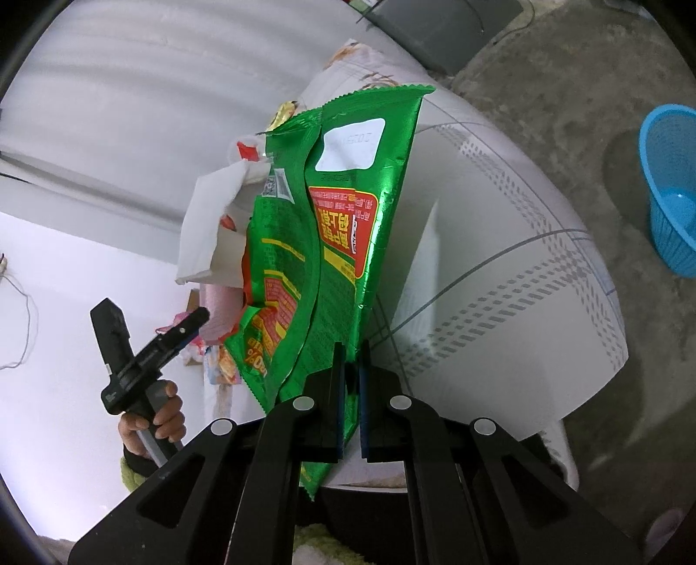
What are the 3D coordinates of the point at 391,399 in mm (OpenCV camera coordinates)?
(11, 34, 78)

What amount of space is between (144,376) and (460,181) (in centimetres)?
31.3

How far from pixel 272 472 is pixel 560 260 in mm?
112

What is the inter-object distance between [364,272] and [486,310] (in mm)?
51

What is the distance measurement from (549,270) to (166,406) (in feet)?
1.147

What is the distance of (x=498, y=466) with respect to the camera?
49 mm

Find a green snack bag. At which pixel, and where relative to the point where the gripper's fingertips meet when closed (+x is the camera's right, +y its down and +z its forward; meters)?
(344, 244), offset (-0.006, -0.056, -0.012)

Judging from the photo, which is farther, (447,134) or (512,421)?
(447,134)

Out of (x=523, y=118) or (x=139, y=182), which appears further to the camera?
(x=139, y=182)

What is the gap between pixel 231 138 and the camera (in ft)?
3.079

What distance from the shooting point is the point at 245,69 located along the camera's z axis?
2.335ft

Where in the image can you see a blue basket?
(670, 191)

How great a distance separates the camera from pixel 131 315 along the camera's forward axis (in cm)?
123.4

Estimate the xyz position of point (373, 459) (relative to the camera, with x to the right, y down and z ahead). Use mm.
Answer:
(5, 48, 65)

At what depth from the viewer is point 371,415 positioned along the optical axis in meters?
0.075

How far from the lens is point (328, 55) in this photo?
0.729m

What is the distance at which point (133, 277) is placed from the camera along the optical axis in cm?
108.1

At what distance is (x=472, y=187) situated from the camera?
0.114 meters

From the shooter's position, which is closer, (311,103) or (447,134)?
(447,134)
